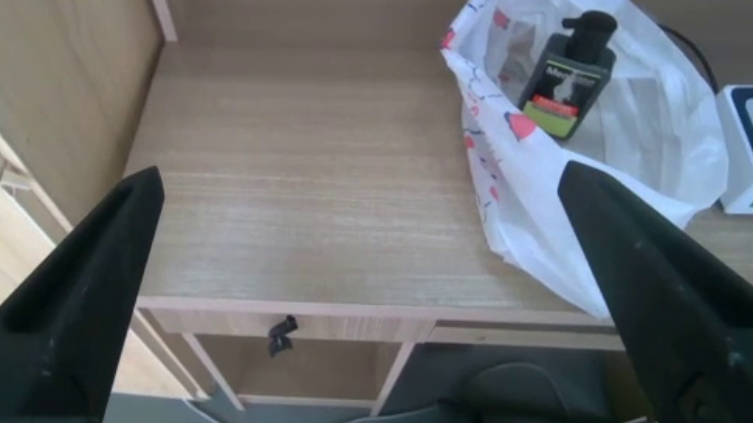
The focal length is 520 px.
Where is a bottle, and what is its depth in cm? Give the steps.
Location: (575, 65)
Edges: (541, 55), (603, 87)
Size in pixels = √((603 - 541)² + (87 - 55)²) = 70 px
Real size ≈ 6.1 cm
Distance from the camera = focal length × real size / size in pixels = 520 × 6.1 / 70 = 45.3 cm
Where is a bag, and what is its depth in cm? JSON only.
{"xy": [646, 138], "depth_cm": 49.7}
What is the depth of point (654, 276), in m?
0.092
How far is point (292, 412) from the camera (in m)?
1.028
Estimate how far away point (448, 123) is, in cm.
53.5
